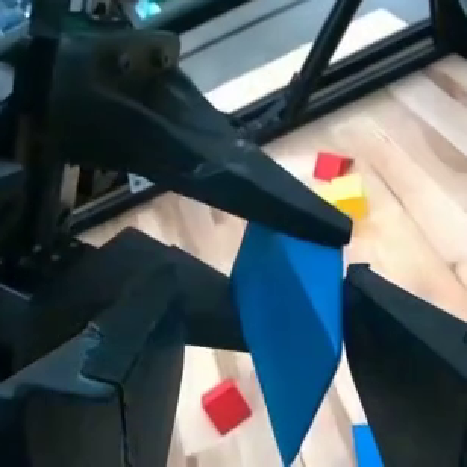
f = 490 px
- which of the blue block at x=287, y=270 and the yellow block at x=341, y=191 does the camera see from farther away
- The yellow block.
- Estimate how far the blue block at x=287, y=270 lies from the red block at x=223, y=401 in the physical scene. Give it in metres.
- Around 0.324 m.
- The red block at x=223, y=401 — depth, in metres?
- Around 0.401 m.
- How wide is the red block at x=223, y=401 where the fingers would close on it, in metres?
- Around 0.032 m.
